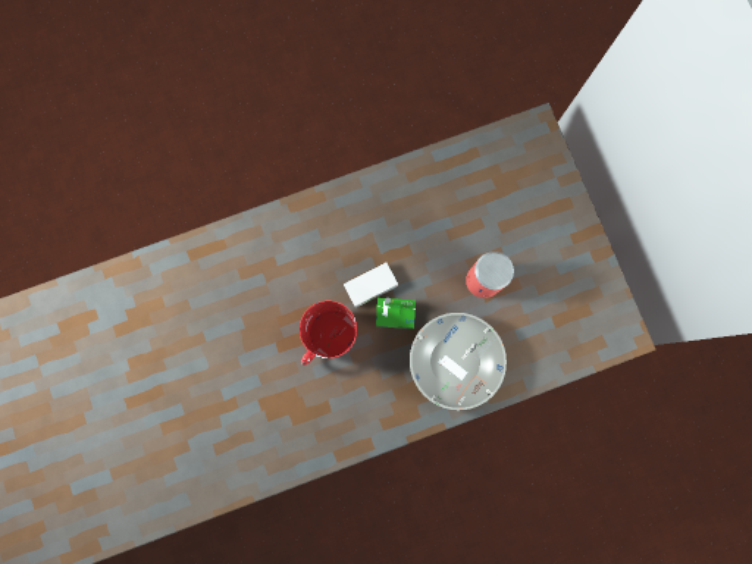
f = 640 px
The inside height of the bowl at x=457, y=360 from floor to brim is 4.0 centimetres.
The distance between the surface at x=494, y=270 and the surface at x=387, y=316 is 21.7 centimetres.
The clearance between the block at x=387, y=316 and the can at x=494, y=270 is 10.1 centimetres.
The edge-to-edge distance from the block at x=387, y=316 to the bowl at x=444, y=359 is 1.5 centimetres.
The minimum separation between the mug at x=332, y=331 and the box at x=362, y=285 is 1.9 centimetres.
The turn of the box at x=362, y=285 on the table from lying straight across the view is 27 deg.
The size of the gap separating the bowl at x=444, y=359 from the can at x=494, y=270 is 4.2 centimetres.
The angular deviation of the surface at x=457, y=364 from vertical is 90 deg.
